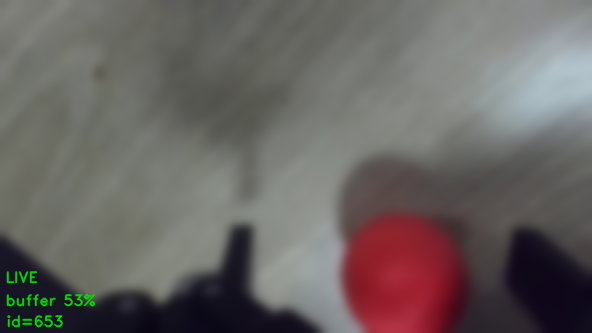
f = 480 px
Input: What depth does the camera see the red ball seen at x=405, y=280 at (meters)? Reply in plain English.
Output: Estimated at 0.135 m.
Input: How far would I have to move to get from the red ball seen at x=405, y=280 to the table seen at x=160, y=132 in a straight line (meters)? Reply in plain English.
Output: Approximately 0.096 m.
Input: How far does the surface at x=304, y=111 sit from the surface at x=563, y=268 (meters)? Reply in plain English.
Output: roughly 0.089 m
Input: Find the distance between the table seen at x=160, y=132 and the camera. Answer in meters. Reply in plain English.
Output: I'd say 0.167 m.
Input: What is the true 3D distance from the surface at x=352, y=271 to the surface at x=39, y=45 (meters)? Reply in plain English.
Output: It comes to 0.129 m.
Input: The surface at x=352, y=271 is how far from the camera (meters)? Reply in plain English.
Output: It's 0.146 m away.
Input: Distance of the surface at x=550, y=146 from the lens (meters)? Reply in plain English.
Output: Its depth is about 0.154 m.
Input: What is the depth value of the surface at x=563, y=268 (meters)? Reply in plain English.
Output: 0.128 m from the camera.
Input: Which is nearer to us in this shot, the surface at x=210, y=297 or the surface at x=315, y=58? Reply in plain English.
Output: The surface at x=210, y=297 is nearer.
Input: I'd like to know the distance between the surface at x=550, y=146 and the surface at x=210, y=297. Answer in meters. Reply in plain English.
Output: Just about 0.117 m.
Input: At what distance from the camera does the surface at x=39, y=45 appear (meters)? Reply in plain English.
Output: I'd estimate 0.163 m.
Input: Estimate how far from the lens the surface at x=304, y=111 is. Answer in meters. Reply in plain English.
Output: About 0.159 m from the camera.
